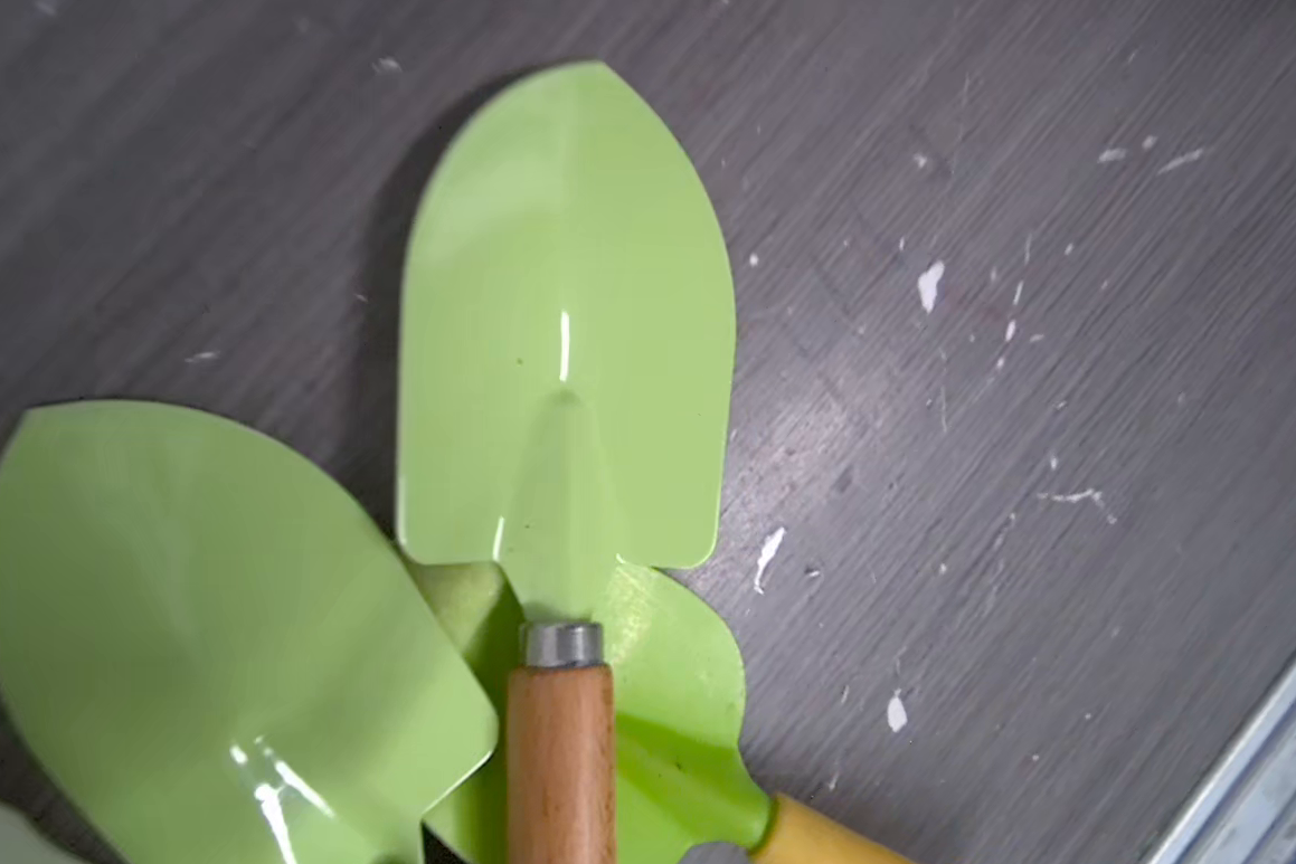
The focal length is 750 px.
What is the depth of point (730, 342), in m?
0.162
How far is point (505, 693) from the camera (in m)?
0.148
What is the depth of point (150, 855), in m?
0.140
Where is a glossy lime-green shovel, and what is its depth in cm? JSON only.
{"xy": [569, 319], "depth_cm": 14.6}
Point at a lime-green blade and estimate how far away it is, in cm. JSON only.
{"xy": [242, 696], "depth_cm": 13.7}
